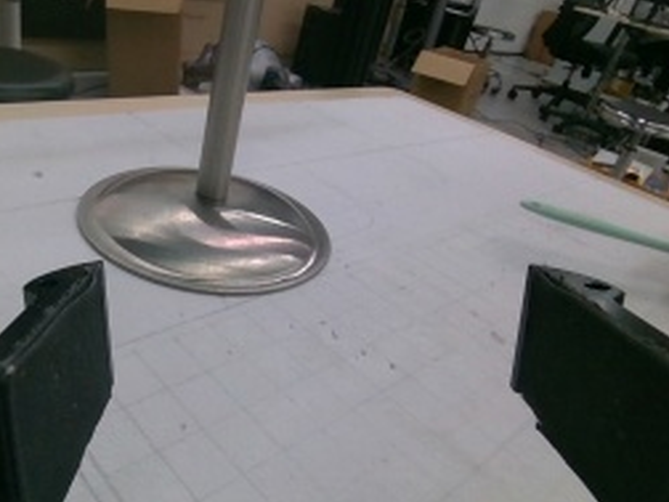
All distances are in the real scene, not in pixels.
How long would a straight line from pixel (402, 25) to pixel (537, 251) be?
3.500 meters.
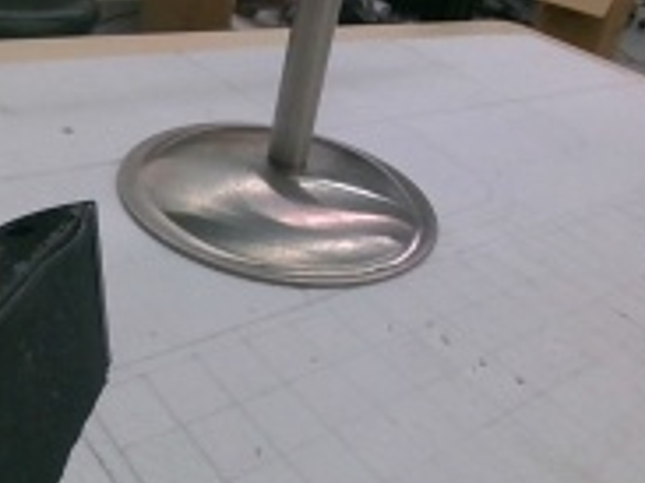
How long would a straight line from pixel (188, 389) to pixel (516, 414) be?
0.109 meters.
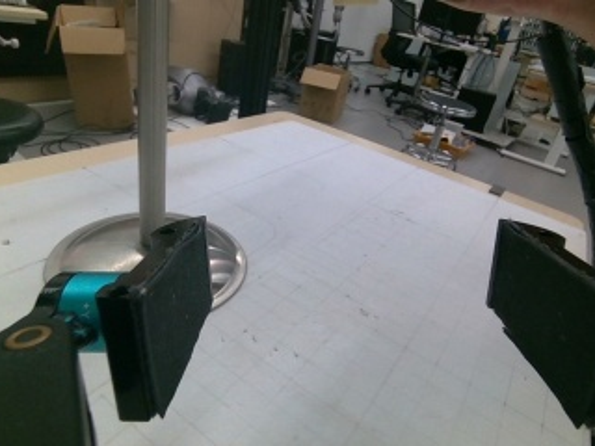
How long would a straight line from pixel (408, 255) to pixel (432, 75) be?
3.948 meters.
